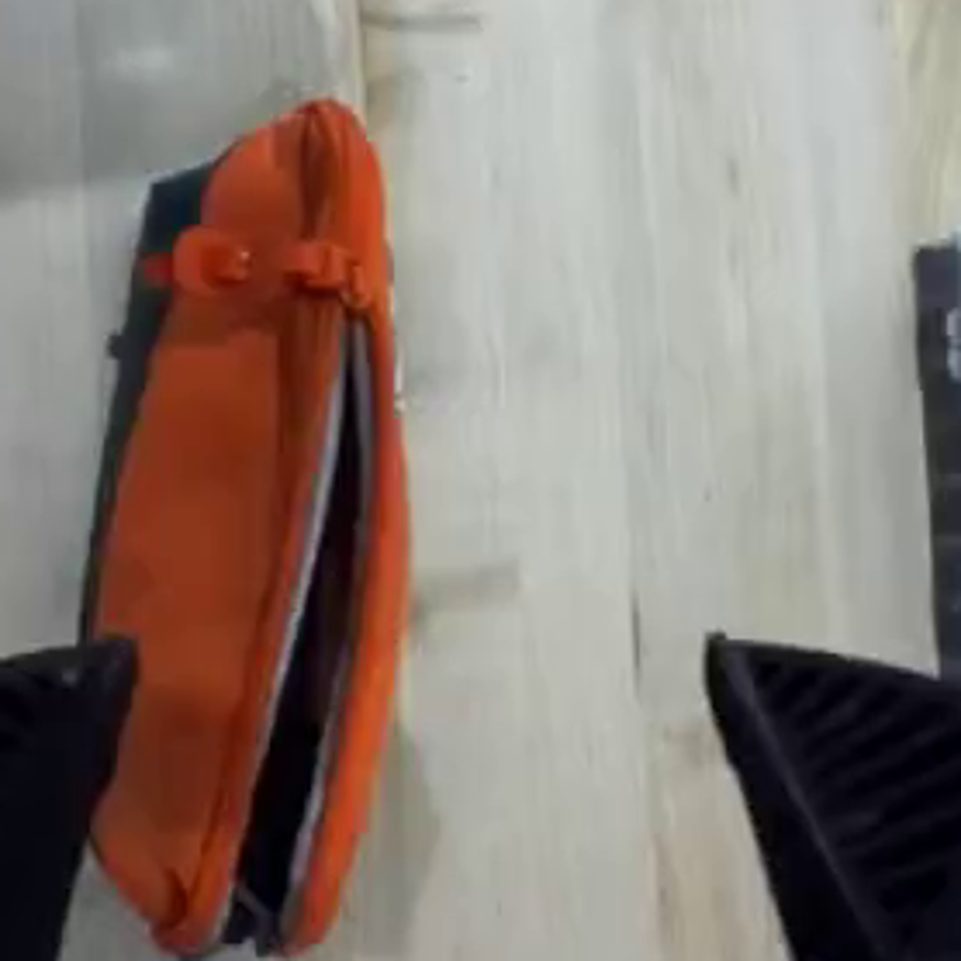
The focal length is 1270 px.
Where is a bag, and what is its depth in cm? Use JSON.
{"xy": [257, 540], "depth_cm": 32.0}
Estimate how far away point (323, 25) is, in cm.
41.4
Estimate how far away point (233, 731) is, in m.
0.314
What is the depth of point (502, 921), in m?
0.425
